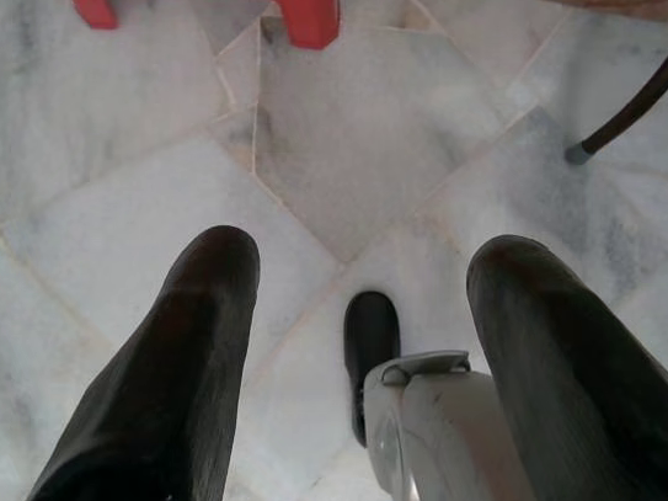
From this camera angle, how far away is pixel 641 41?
656 millimetres

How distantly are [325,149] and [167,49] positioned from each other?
0.805 feet

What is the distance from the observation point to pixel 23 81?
25.48 inches

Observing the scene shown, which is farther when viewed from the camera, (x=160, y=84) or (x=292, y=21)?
(x=160, y=84)

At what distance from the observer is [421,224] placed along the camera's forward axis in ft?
2.132

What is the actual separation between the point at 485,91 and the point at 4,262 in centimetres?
66.7

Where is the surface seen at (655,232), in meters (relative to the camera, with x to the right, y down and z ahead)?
(0.423, -0.024, 0.657)

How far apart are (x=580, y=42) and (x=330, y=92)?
339 mm

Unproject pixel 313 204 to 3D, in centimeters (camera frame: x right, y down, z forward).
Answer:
(-2.7, -5.9, 64.8)

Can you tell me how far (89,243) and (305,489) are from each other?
42.2 cm

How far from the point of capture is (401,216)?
649mm

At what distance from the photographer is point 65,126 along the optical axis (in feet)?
2.121

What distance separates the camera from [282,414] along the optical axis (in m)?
0.643

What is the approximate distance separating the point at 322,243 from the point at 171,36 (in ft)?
1.106

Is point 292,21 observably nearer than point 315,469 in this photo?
Yes

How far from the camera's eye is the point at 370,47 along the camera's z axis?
651mm

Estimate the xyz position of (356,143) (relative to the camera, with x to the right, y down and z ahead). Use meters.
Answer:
(0.029, -0.140, 0.650)

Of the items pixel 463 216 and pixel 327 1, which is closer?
pixel 327 1

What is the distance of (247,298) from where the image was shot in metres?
0.097

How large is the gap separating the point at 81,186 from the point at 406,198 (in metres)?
0.423

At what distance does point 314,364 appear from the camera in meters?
0.644
